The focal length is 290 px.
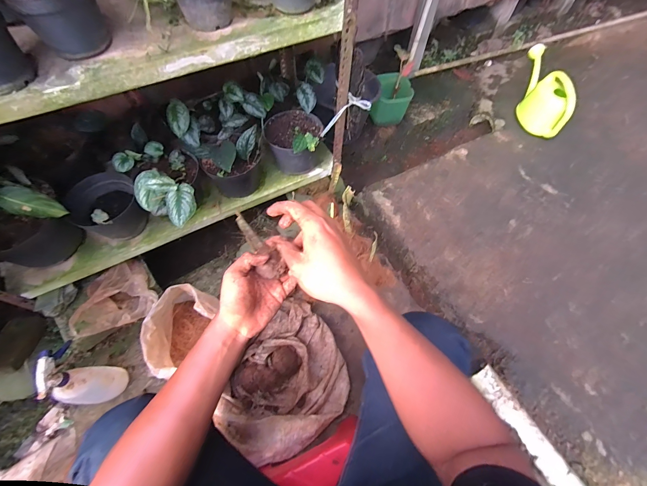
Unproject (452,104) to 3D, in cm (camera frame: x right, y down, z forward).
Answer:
(62.5, -66.7, 141.1)

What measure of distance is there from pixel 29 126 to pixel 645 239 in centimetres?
192.8

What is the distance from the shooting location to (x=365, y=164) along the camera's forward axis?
1289 mm

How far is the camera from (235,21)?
0.563m

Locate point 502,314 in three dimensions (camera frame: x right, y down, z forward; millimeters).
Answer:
(584, 232, 952)

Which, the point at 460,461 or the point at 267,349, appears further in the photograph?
the point at 267,349

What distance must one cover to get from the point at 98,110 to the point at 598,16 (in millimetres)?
2692

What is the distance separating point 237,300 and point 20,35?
594 mm

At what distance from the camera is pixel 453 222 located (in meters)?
1.100

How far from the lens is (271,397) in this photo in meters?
0.799

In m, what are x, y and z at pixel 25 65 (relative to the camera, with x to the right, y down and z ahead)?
(-0.498, -0.296, 0.488)

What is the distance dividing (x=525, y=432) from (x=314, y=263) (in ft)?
3.031

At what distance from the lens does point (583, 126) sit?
4.402 ft

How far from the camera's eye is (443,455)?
310 mm

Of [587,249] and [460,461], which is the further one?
[587,249]

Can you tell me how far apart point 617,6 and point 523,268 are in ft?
6.873

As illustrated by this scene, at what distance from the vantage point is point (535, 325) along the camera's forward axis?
0.941 meters

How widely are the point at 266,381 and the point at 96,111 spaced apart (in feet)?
2.863

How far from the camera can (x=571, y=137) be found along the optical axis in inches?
51.68

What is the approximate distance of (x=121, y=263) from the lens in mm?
848

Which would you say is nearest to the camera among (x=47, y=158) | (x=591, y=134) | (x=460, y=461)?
(x=460, y=461)

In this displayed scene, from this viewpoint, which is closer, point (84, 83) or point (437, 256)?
point (84, 83)

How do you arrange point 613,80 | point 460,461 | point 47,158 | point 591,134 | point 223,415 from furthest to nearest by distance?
point 613,80 > point 591,134 > point 47,158 > point 223,415 > point 460,461
